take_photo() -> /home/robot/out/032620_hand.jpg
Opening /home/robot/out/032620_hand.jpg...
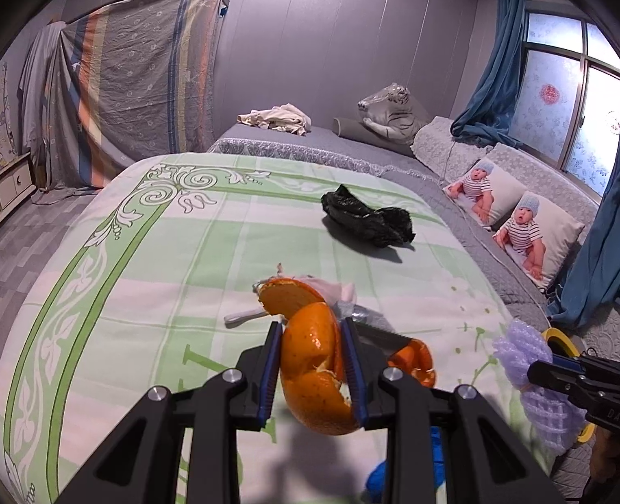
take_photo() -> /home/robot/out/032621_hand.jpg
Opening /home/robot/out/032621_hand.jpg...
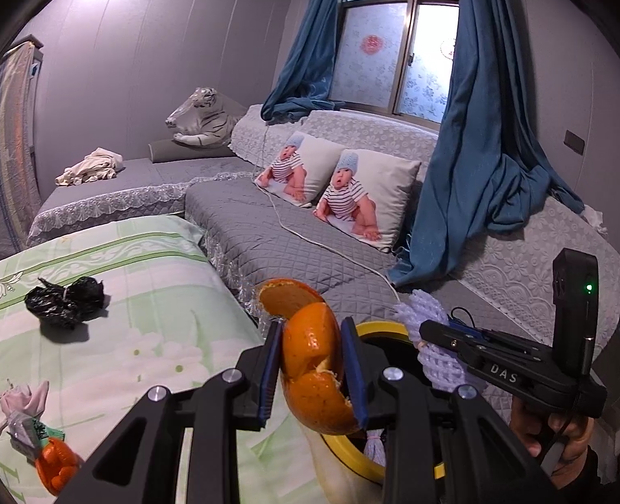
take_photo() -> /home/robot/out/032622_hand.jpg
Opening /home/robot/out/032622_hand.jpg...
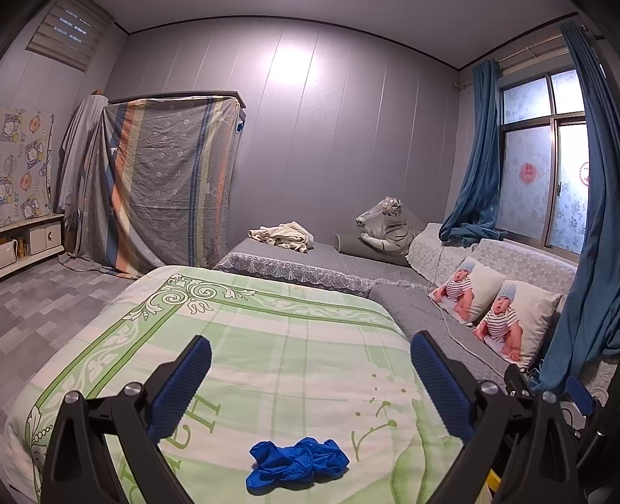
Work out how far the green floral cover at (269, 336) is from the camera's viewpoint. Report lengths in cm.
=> 50.2 cm
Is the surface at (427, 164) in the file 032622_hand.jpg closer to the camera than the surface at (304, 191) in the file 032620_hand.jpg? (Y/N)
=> N
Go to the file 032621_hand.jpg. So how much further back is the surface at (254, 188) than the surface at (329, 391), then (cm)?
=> 115.7 cm
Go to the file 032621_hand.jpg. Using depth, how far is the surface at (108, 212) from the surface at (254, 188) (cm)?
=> 79.7 cm
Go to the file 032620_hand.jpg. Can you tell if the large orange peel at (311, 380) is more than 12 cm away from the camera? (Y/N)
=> N
